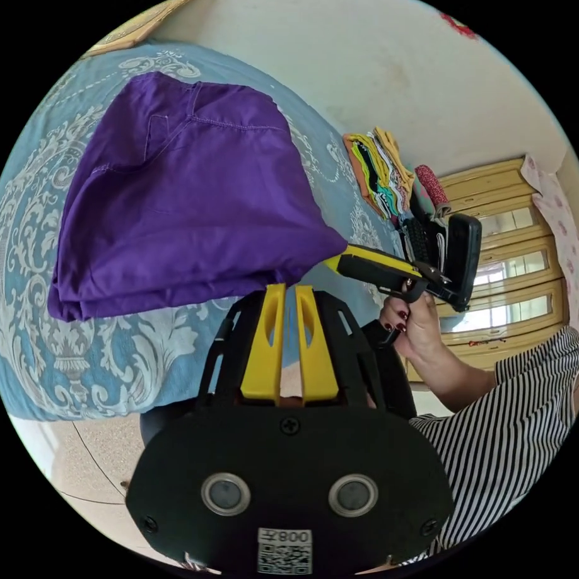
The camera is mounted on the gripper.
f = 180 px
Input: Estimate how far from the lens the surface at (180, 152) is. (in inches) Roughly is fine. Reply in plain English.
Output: From where the picture was taken, the surface at (180, 152) is about 7 inches away.
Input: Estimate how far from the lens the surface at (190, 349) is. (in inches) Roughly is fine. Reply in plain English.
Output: From where the picture was taken, the surface at (190, 349) is about 7 inches away.
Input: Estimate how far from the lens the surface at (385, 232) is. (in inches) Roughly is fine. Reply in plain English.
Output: From where the picture was taken, the surface at (385, 232) is about 37 inches away.
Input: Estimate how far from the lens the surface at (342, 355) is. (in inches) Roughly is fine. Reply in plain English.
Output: From where the picture was taken, the surface at (342, 355) is about 3 inches away.
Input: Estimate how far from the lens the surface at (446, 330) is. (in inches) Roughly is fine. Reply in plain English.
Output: From where the picture was taken, the surface at (446, 330) is about 52 inches away.
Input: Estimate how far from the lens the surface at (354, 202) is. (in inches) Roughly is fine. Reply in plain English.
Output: From where the picture was taken, the surface at (354, 202) is about 25 inches away.
